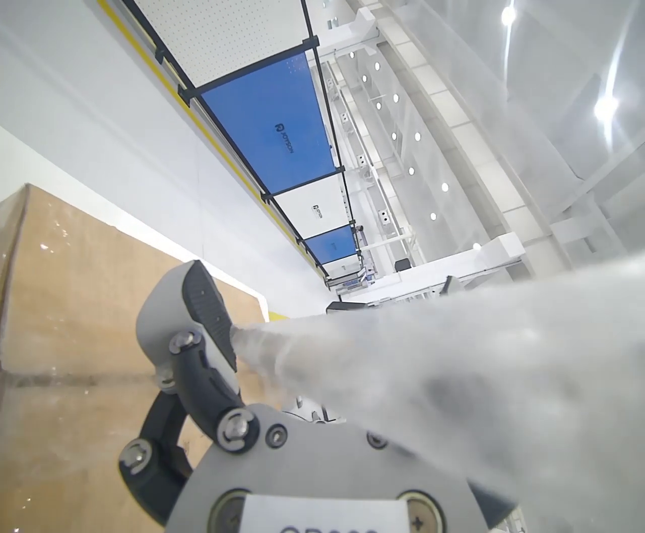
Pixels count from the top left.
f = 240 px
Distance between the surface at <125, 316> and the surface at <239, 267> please Going straight from the surface at <125, 316> to the surface at <239, 267> covers 77.9 inches.
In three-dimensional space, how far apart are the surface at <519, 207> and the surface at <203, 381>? A string stretched from the surface at <519, 207> to the surface at <203, 381> would measure 256.7 inches.
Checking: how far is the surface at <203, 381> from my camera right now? Along the camera's viewing axis, the surface at <203, 381> is 2.7 inches out.
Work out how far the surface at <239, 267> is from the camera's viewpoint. The z-distance from the camera to the surface at <239, 267> is 81.0 inches.
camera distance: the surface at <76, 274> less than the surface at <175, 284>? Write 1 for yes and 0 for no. 0
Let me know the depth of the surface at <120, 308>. Relative to the camera, the surface at <120, 308> sits at a depth of 6.8 inches.
